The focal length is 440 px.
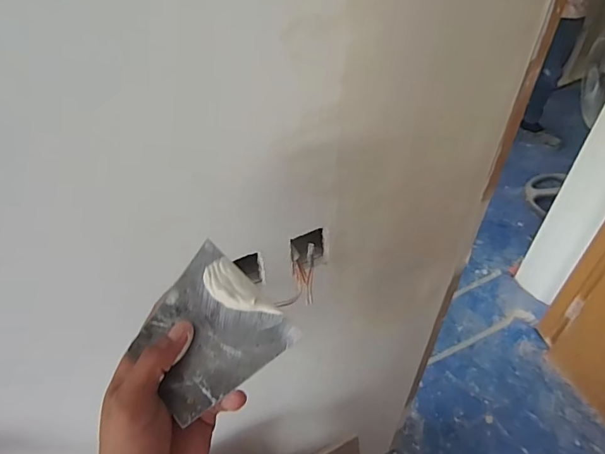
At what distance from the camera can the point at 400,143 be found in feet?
1.820

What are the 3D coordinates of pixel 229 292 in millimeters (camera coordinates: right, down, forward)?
(-52, 47, 312)

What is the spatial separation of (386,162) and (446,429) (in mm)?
1462

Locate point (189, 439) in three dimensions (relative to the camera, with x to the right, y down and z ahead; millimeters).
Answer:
(-81, 152, 312)

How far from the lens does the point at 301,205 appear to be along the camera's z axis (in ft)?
1.829

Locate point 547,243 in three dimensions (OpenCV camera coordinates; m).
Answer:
(1.062, 0.070, 1.935)

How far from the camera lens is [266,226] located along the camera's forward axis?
0.554 meters

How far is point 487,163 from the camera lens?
27.74 inches

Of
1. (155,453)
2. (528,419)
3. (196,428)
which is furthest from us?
(528,419)

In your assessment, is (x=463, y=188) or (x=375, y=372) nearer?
(x=463, y=188)

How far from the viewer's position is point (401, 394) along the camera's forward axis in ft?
4.091

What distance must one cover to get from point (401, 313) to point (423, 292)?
0.207ft

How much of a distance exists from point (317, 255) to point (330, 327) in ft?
0.684

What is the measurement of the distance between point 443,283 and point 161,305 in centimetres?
69.5

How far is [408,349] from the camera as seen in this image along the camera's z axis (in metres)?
1.051

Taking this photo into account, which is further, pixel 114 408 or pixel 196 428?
pixel 196 428

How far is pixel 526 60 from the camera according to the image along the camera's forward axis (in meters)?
0.587

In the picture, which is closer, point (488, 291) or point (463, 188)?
point (463, 188)

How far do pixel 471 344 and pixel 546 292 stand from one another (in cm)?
41.1

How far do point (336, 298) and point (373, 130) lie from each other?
0.319m

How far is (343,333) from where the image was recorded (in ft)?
2.724

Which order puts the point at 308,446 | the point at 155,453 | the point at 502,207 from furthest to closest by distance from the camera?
1. the point at 502,207
2. the point at 308,446
3. the point at 155,453

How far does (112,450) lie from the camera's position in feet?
0.921
